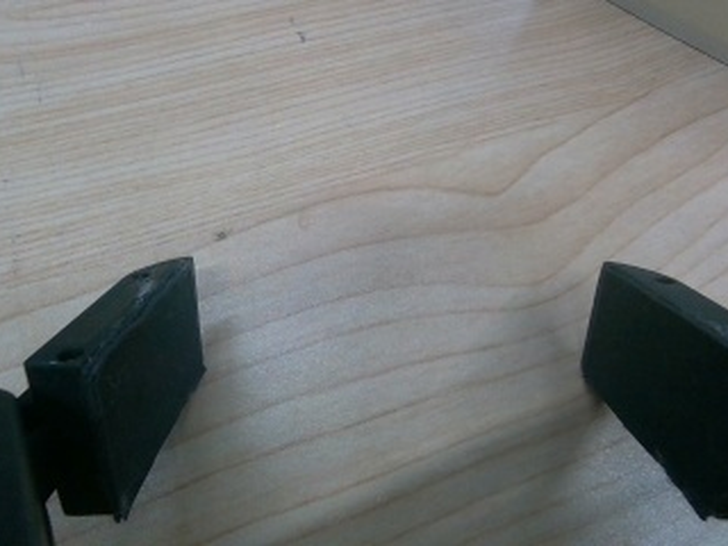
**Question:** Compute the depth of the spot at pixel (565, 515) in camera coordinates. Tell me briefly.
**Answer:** Looking through the camera, the spot at pixel (565, 515) is about 9.1cm away.

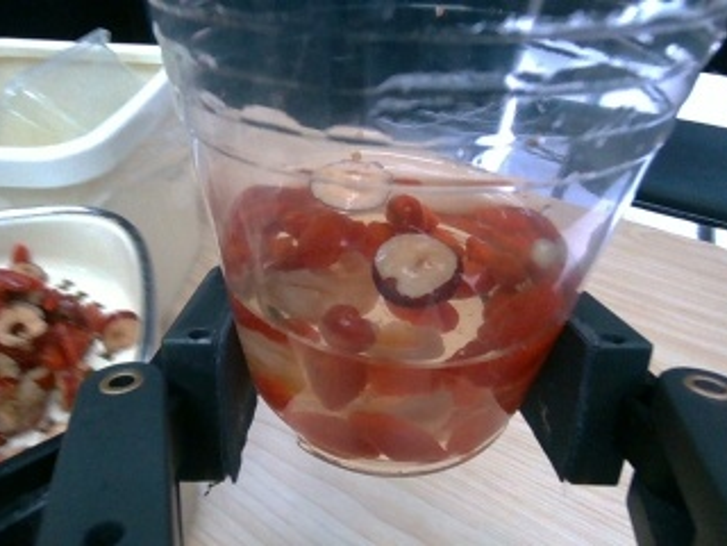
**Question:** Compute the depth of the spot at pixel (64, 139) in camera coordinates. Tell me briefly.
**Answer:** Looking through the camera, the spot at pixel (64, 139) is about 36.6cm away.

